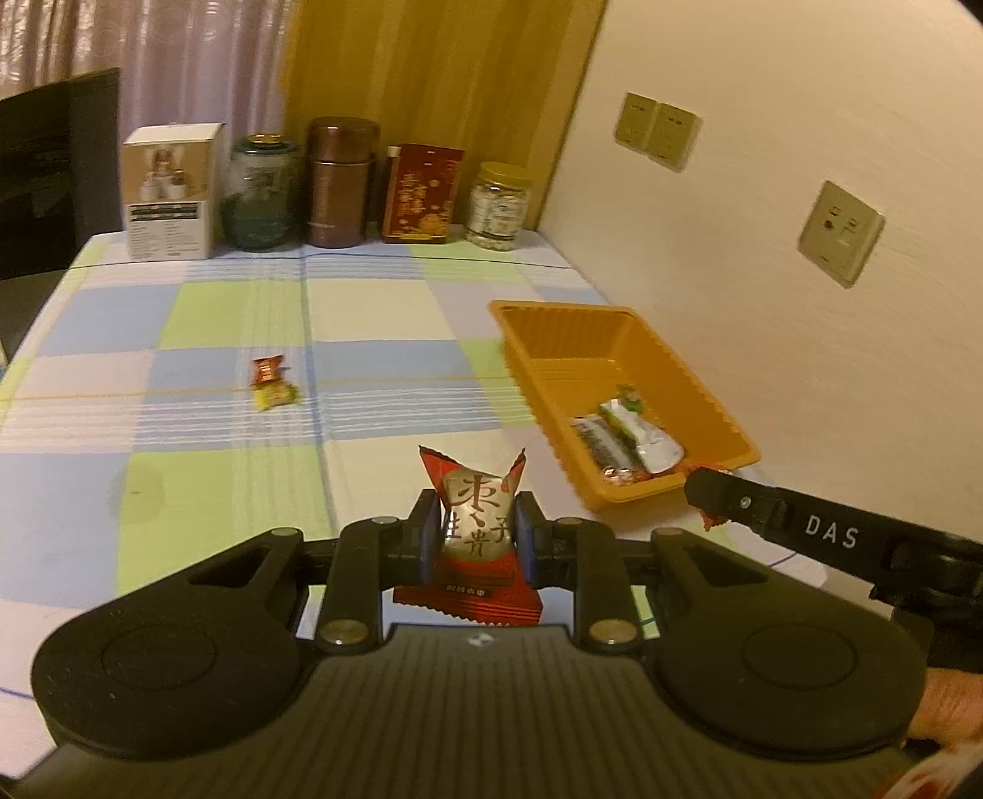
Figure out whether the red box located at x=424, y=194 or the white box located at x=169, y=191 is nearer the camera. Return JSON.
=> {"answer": "white box"}
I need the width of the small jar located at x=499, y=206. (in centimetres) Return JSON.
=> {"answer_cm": 9.9}
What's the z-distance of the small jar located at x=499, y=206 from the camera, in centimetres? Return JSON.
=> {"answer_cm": 72.0}
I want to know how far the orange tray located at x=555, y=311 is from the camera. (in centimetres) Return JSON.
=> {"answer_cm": 52.2}
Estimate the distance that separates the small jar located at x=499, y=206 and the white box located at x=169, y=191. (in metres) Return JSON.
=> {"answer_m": 0.514}
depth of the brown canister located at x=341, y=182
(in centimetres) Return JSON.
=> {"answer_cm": 60.0}
